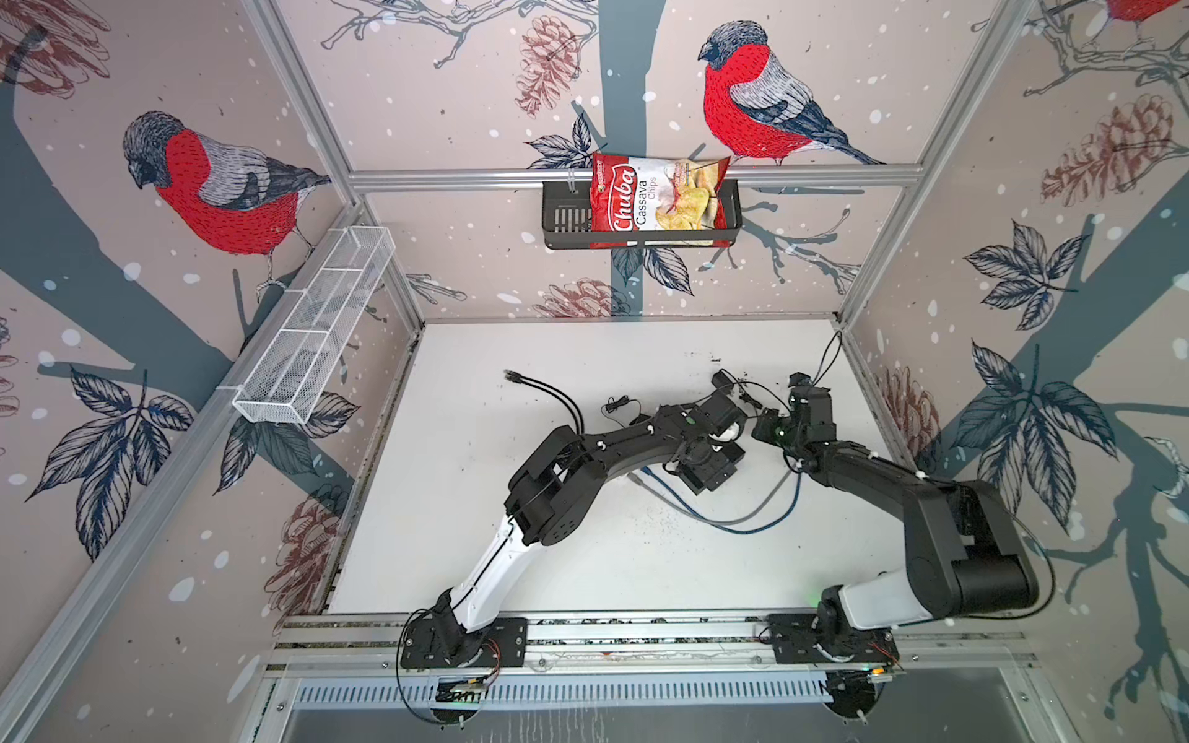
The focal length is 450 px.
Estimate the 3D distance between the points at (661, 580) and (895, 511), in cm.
45.1
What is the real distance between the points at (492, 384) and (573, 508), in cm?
62.5
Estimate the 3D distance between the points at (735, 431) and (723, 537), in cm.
22.8
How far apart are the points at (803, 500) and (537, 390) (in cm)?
63.4
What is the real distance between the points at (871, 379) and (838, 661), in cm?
70.1
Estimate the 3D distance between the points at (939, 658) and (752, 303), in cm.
85.0
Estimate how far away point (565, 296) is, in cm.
124.7
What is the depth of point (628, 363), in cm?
115.1
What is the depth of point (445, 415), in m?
1.06
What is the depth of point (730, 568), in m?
0.83
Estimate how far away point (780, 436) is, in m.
0.82
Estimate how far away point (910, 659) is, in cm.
73.1
